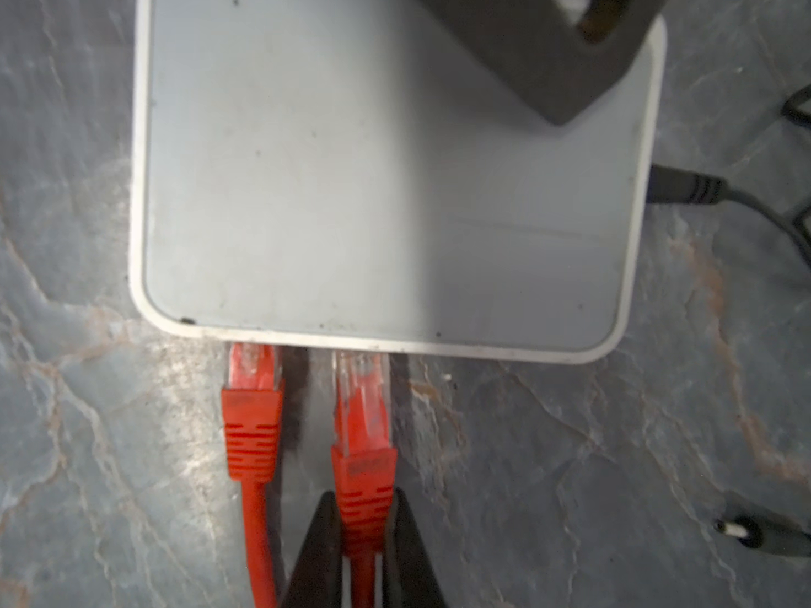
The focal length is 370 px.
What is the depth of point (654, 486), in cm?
11.1
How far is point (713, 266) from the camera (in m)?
0.106
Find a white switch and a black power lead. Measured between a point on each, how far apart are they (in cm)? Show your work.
White switch: pixel (383, 182), depth ≈ 7.6 cm
Black power lead: pixel (683, 189), depth ≈ 9.0 cm
Difference in the image plane ≈ 7.3 cm
Depth difference = 9.0 - 7.6 = 1.4 cm
Straight-line distance = sqrt(difference in the image plane^2 + depth difference^2) = sqrt(7.3^2 + 1.4^2) = 7.4 cm
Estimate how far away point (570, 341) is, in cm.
8.3
